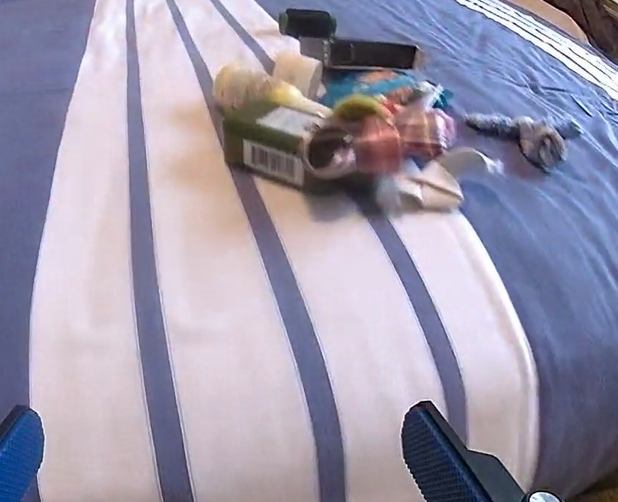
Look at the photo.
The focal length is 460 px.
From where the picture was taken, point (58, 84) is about 0.310 meters away.
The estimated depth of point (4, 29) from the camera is 0.435 meters.
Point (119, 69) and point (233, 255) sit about 0.245 meters from each other.
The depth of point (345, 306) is 0.178 meters.
